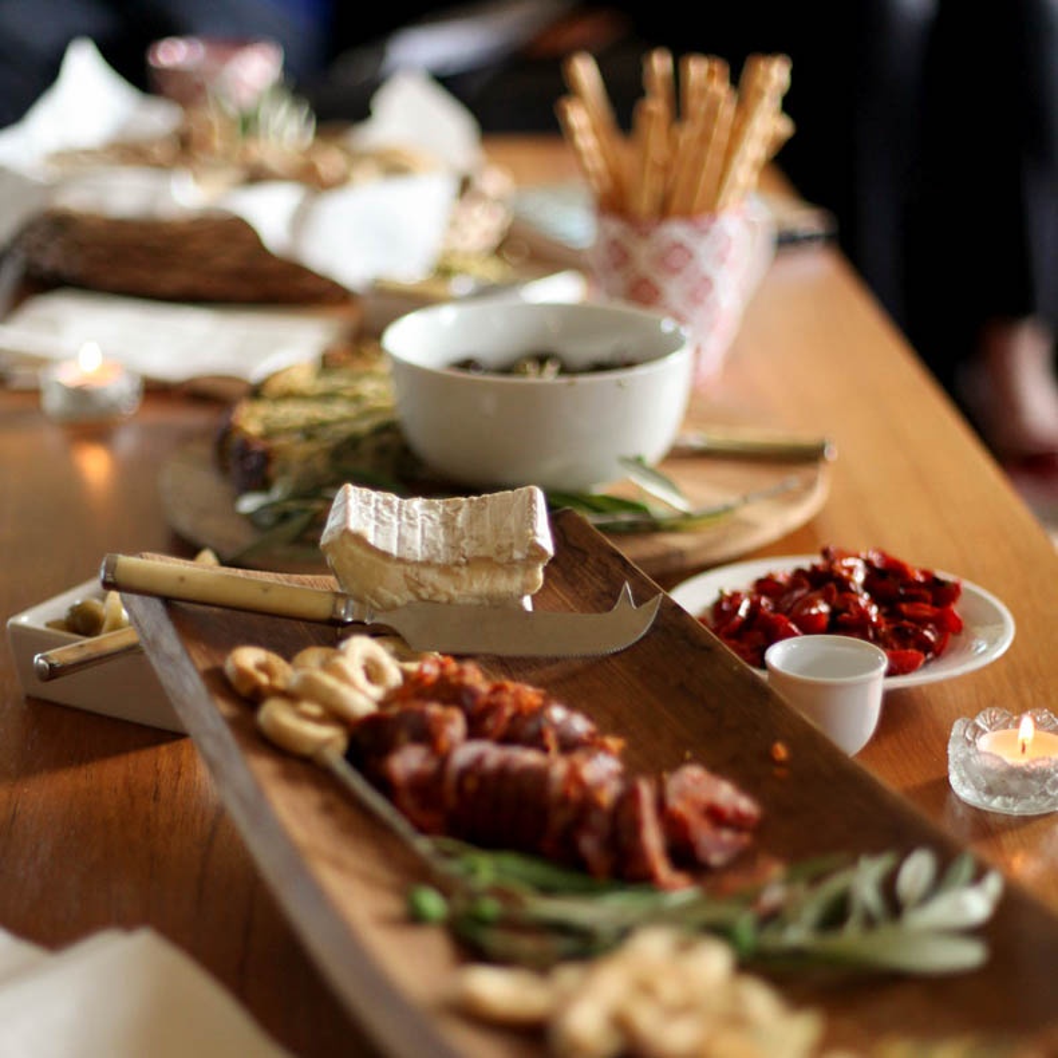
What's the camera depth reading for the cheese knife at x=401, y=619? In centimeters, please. 87.3 cm.
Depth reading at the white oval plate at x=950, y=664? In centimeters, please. 89.7 cm.
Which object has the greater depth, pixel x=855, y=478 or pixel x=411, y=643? Pixel x=855, y=478.
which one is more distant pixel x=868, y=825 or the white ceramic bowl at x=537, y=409 The white ceramic bowl at x=537, y=409.
